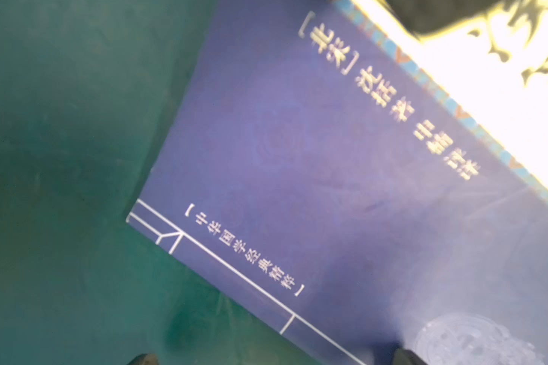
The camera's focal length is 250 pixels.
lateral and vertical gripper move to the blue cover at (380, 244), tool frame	right: 37 mm; up: 33 mm
